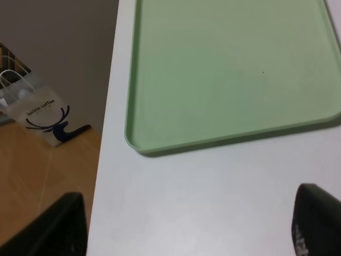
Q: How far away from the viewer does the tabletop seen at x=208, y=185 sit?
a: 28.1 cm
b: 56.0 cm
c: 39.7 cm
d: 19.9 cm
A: c
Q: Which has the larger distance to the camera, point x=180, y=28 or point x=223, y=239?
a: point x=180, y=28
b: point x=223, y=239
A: a
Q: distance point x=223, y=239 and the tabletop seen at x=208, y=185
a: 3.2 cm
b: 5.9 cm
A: b
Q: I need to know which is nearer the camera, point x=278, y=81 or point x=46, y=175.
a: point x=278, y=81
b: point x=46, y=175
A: a
